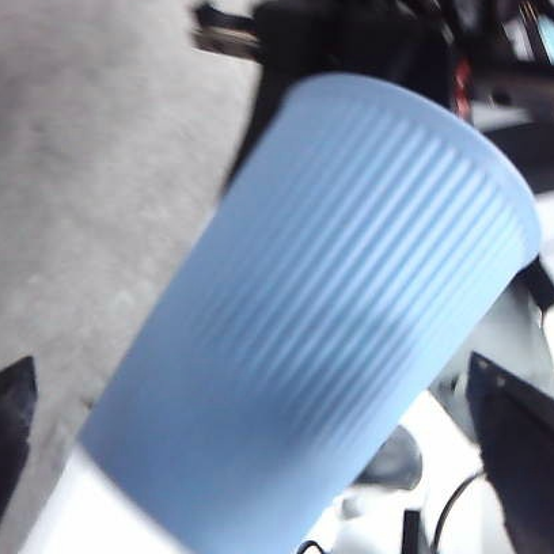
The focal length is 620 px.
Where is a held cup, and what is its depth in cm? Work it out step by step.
Location: (330, 325)
Opposite edges: (140, 508), (458, 119)
Size in pixels = sqrt((458 - 140)^2 + (508 - 119)^2) = 502 px
Real size ≈ 10.2 cm
Distance from the camera = focal length * real size / size in pixels = 620 * 10.2 / 502 = 12.6 cm
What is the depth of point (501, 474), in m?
0.108
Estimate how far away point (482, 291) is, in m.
0.135
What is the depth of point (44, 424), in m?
0.297
